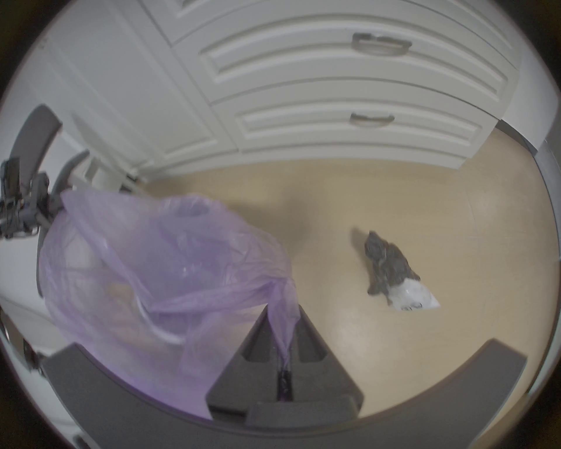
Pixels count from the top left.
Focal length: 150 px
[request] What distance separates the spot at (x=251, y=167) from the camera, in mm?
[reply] 541 mm
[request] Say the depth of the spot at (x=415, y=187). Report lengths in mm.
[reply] 361 mm
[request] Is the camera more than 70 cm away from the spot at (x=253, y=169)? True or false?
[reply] False
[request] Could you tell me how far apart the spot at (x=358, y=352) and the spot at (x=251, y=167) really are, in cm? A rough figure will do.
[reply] 66 cm
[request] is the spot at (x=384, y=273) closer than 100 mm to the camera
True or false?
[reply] False
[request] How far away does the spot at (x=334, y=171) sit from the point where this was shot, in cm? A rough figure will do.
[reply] 45 cm
